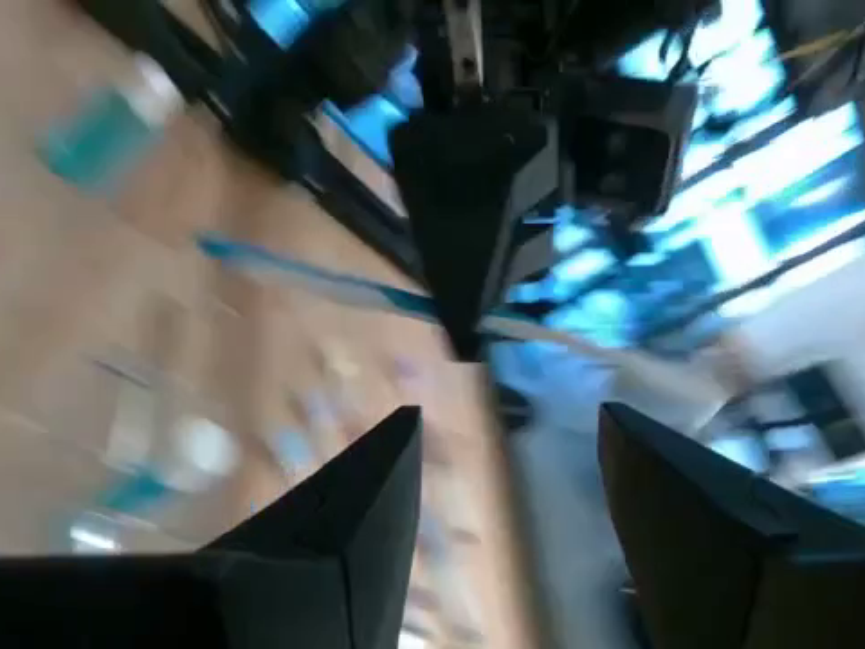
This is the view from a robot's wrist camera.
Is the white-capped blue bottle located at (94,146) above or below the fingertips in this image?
The white-capped blue bottle located at (94,146) appears above the fingertips in the image.
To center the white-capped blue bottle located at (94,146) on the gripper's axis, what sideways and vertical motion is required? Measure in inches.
It's 9.1 inches left and 1.3 inches up in the gripper's frame.
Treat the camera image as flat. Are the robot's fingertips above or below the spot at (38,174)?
In the camera image, the robot's fingertips are below the spot at (38,174).
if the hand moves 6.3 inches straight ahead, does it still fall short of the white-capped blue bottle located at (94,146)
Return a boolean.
True
